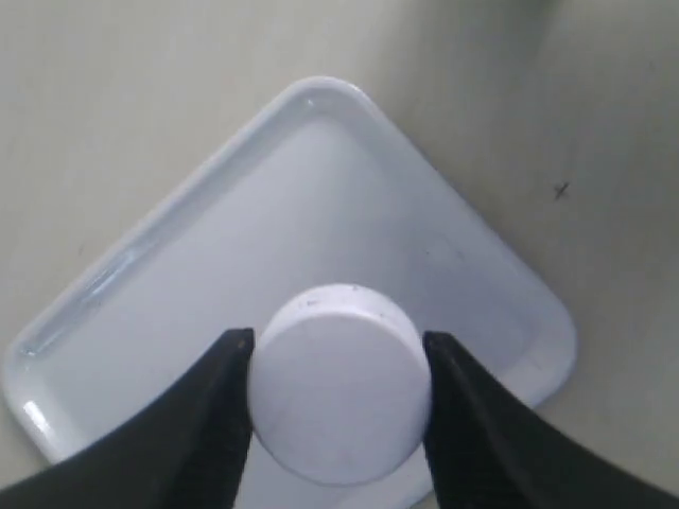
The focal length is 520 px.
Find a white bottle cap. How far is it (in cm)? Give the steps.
Location: (341, 381)
Opposite edges: (248, 384), (430, 384)
Span in pixels = 430 - 248 = 182 px
True span: about 3.6 cm
Depth = focal length * true span / span in pixels = 520 * 3.6 / 182 = 10.3 cm
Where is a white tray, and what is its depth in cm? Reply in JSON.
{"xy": [319, 195], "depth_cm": 27.9}
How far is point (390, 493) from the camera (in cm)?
6.1
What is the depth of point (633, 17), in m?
0.256
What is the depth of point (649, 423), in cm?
25.6
